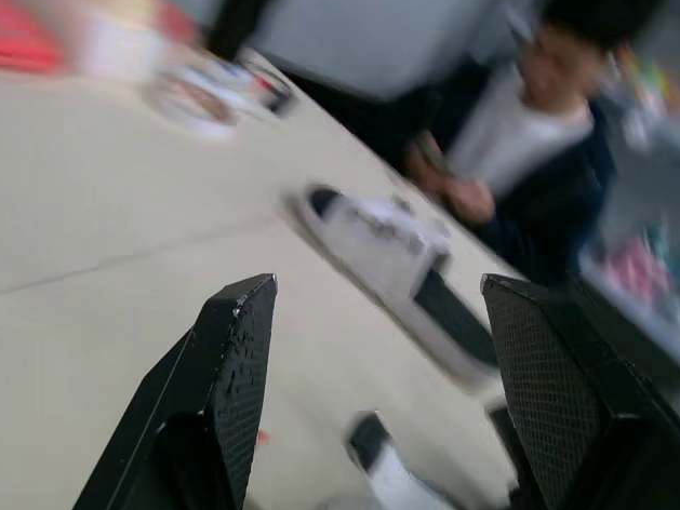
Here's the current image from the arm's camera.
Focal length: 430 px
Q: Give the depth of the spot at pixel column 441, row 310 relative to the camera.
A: ~41.9cm
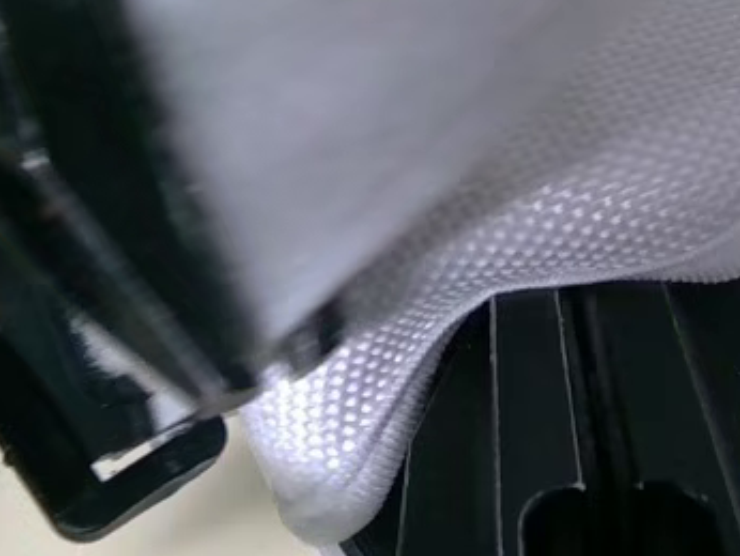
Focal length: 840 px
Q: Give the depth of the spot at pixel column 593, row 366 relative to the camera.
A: ~6.9cm
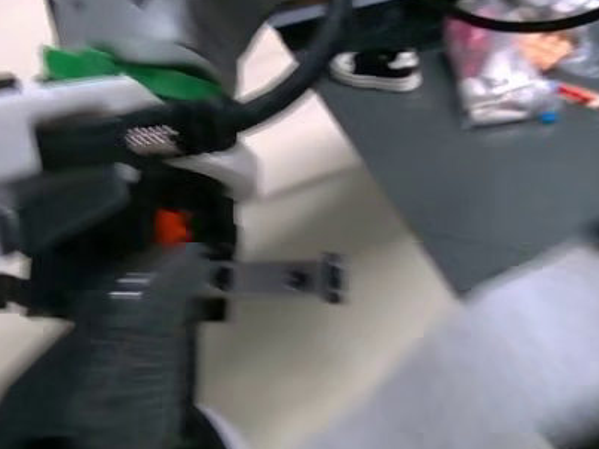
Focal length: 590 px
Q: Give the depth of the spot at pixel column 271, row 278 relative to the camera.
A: ~15.4cm
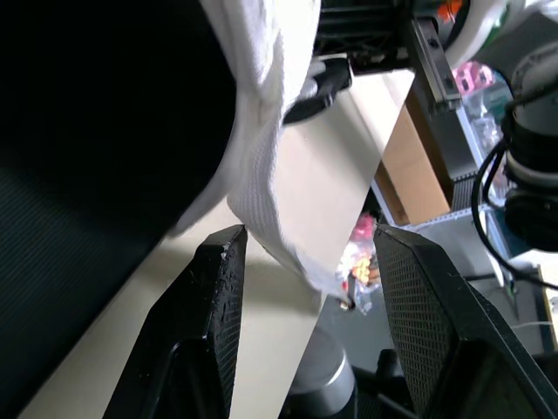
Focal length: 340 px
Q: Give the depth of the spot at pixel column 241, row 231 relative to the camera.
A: ~8.8cm
